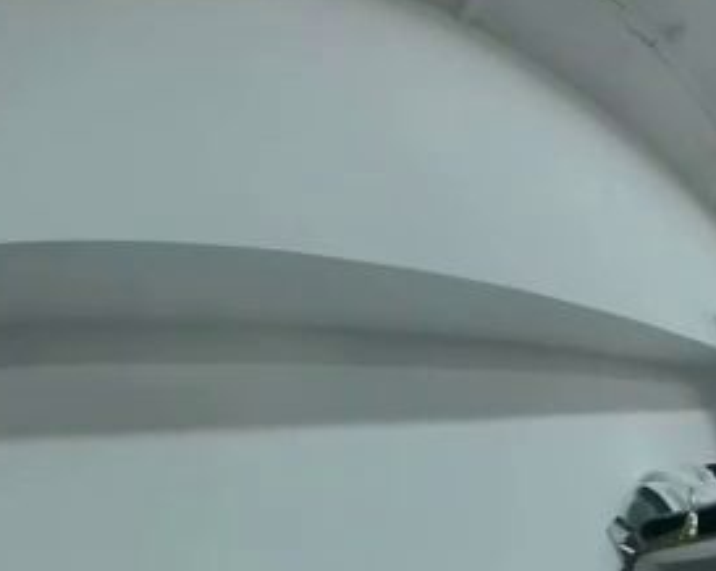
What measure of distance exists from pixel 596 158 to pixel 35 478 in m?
1.61

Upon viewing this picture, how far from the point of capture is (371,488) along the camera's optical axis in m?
0.47

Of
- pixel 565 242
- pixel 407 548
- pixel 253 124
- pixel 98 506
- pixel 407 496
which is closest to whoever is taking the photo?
pixel 98 506

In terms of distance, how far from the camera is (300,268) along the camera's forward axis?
47.0cm

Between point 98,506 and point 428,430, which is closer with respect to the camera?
point 98,506

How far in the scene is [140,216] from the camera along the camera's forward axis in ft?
1.30

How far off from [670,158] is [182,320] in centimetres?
309.7

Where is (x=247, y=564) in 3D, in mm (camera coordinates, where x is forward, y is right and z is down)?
(357, -128, 307)

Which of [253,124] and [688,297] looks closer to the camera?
[253,124]

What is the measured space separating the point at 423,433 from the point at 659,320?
667mm

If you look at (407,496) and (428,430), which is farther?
(428,430)

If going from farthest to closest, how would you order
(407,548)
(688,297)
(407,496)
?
(688,297), (407,496), (407,548)

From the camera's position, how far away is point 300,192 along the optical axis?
1.673ft

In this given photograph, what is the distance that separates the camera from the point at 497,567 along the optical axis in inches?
18.47

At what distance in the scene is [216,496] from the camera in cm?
39.4

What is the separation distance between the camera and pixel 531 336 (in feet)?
2.48

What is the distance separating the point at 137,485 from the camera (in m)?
0.37

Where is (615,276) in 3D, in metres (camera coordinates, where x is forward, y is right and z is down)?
(0.798, 0.548, -0.049)

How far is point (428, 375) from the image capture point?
632 millimetres

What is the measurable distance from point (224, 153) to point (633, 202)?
1267mm

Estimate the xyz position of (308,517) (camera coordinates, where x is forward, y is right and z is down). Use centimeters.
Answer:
(41.8, -6.2, 27.8)

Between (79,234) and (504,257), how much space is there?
1.833ft

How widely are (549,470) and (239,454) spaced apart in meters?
0.55
